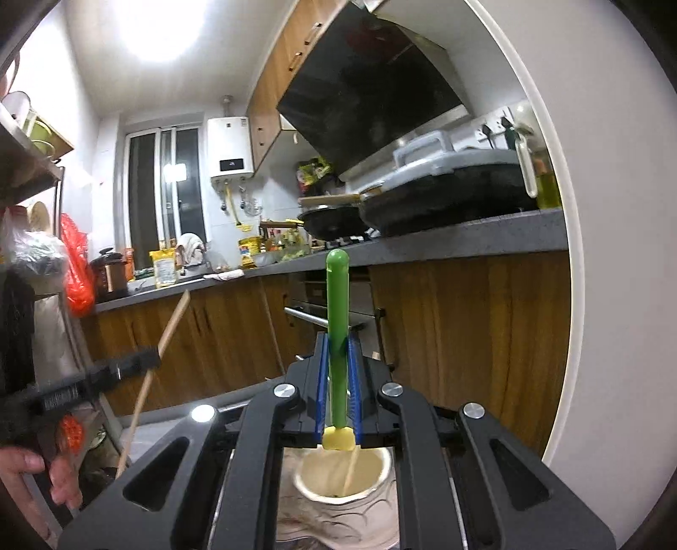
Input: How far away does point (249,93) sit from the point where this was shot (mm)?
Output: 1792
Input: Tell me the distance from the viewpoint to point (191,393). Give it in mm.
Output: 1292
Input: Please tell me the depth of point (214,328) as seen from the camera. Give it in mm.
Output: 1374
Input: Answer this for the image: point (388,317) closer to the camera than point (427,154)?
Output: no
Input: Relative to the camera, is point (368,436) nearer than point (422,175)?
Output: yes
